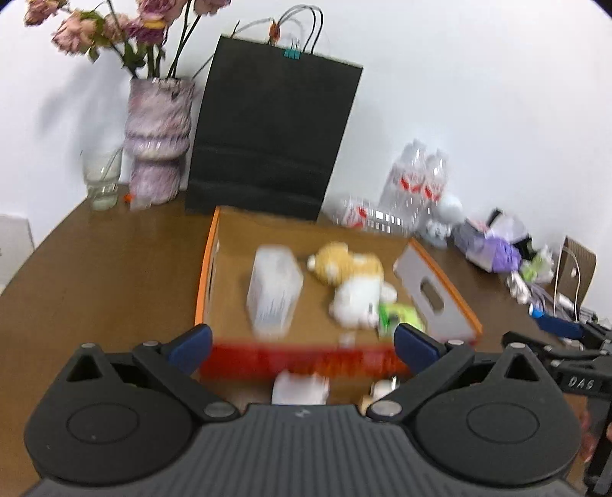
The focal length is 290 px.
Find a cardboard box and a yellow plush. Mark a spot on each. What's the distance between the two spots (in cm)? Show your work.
Cardboard box: pixel (311, 349), depth ≈ 23.6 cm
Yellow plush: pixel (332, 264), depth ≈ 40.2 cm
Difference across the image ≈ 7.6 cm
Depth difference = 40.2 − 23.6 = 16.6 cm
Straight-line distance = √(difference across the image² + depth difference²) = √(7.6² + 16.6²) = 18.3 cm
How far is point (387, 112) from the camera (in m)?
0.562
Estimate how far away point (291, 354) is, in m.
0.237
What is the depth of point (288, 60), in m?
0.399
